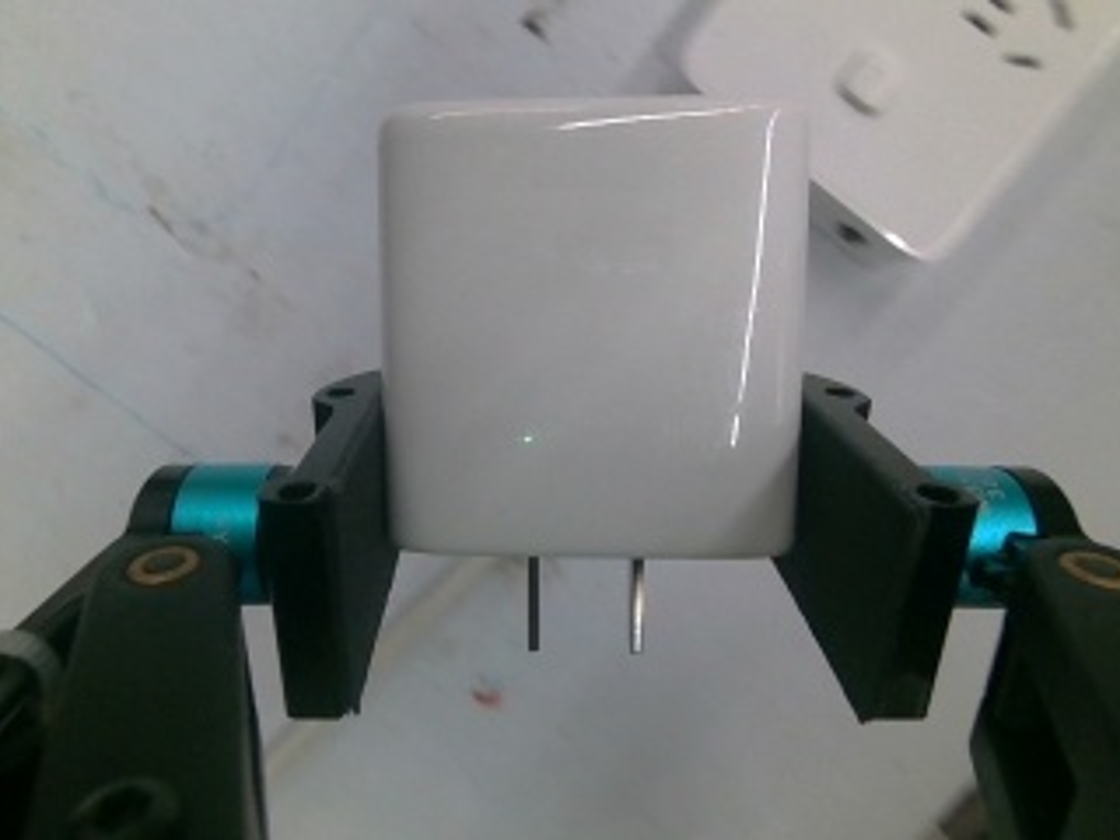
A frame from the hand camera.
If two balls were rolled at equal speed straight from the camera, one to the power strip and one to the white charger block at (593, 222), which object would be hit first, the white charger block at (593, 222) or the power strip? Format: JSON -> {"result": "the white charger block"}
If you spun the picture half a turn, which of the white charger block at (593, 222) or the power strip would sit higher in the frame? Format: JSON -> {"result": "the white charger block"}
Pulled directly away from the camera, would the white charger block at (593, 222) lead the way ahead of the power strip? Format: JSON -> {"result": "no"}
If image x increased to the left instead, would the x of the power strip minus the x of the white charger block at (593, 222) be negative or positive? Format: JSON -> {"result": "negative"}
